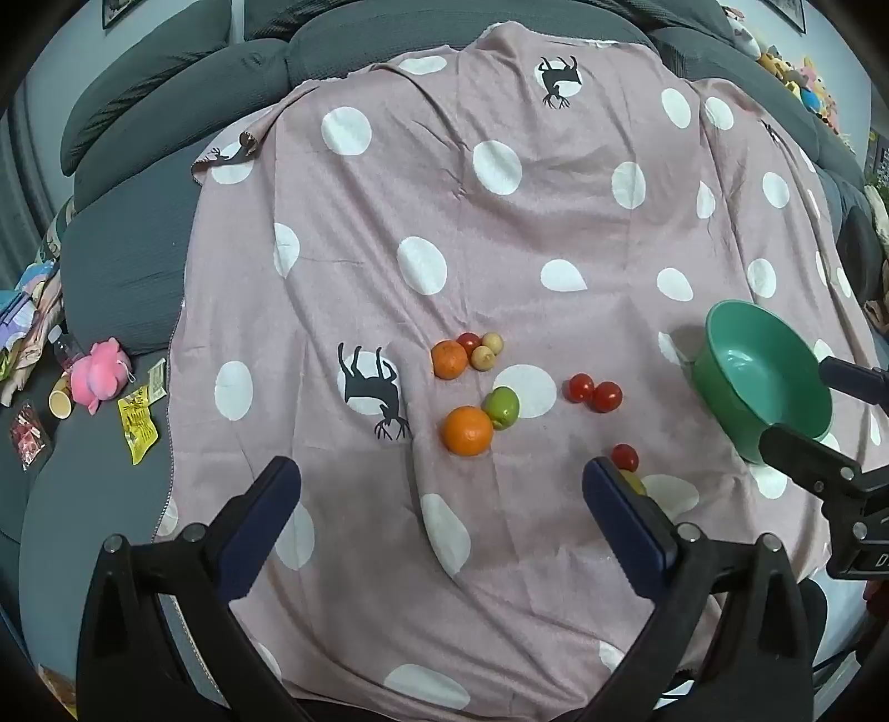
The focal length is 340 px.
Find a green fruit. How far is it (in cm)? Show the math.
Position in the image: (501, 404)
Endpoints: (492, 391), (513, 423)
Span in pixels = sqrt((513 - 492)**2 + (423 - 391)**2) = 38 px
Real span ~ 3.7 cm
Distance from the camera = focal length * real span / span in pixels = 340 * 3.7 / 38 = 33.1 cm
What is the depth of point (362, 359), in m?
0.350
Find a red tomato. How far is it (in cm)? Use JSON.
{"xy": [625, 457], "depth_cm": 26.3}
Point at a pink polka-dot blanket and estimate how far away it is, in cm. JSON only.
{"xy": [569, 199], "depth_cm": 39.2}
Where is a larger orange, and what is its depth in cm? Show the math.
Position in the image: (467, 430)
Endpoints: (440, 431), (493, 431)
Span in pixels = 493 - 440 = 53 px
Real span ~ 4.7 cm
Distance from the camera = focal length * real span / span in pixels = 340 * 4.7 / 53 = 30.2 cm
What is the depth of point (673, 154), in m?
0.357
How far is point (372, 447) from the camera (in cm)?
32.1
